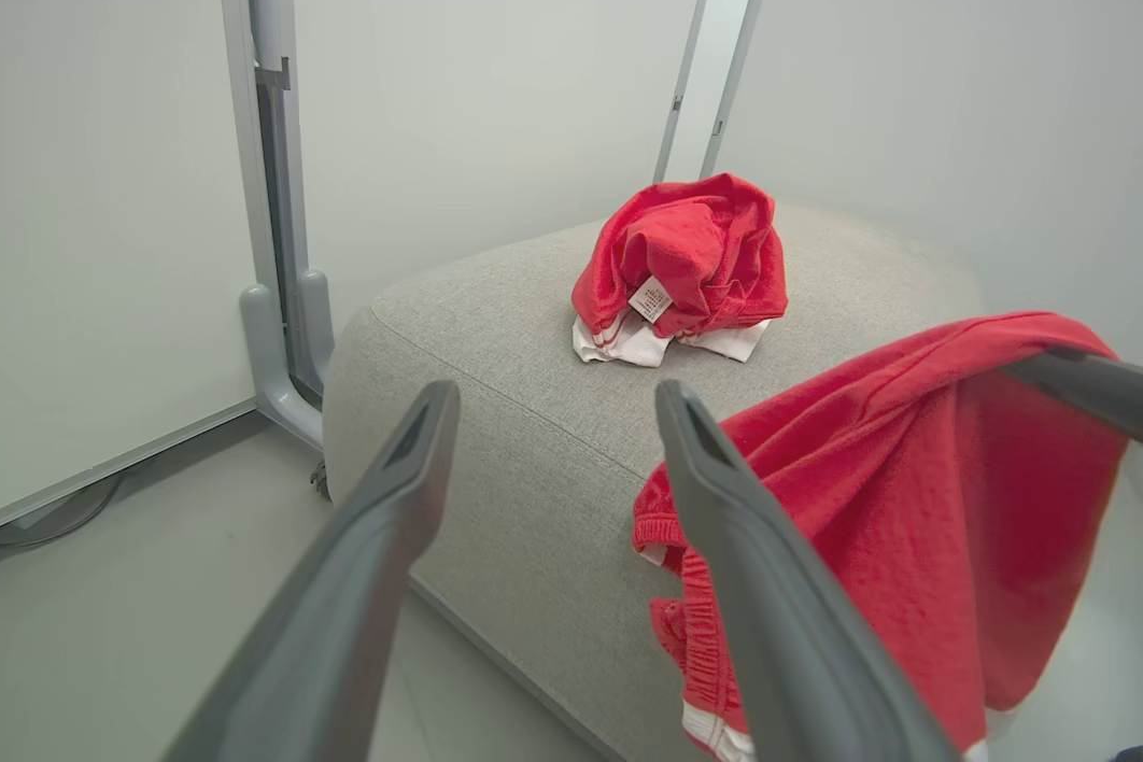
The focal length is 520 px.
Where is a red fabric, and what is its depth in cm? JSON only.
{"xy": [687, 236], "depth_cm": 35.5}
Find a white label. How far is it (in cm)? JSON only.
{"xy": [648, 300], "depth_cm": 38.8}
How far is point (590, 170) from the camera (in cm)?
117.4
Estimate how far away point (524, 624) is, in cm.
39.6
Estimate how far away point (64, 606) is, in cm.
51.0
